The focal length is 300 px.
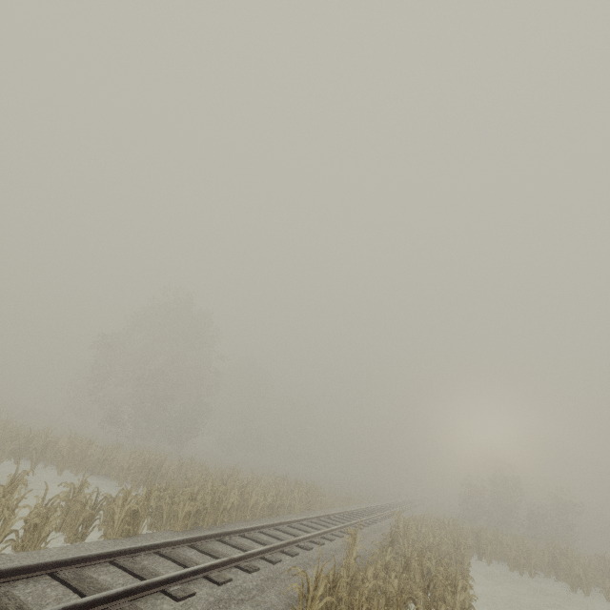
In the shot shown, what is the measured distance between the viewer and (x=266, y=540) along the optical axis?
10211 mm

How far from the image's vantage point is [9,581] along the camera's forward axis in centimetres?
494

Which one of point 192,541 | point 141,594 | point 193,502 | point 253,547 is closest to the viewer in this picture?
point 141,594

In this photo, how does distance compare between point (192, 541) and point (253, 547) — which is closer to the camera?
point (192, 541)

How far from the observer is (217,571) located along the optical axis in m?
7.03

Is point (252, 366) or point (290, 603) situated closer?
point (290, 603)

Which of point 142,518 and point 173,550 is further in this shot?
point 142,518

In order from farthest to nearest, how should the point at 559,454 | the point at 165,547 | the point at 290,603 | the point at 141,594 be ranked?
the point at 559,454
the point at 165,547
the point at 290,603
the point at 141,594

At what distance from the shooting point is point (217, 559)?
25.8 ft

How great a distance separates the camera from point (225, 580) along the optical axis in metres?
6.68

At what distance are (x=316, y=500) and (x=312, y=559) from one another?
12.2 meters

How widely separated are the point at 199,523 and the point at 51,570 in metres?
6.64

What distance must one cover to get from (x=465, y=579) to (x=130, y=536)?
1023 cm

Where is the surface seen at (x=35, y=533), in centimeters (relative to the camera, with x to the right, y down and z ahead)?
(-653, 554, 740)

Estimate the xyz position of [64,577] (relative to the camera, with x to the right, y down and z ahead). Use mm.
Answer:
(-4278, 4837, 5422)

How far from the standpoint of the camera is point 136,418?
31.9 m

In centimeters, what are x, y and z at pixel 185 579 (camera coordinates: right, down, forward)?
(-246, 564, 628)

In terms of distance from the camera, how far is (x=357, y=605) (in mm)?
6605

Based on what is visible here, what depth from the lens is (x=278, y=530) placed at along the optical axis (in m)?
12.1

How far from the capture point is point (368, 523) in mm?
18125
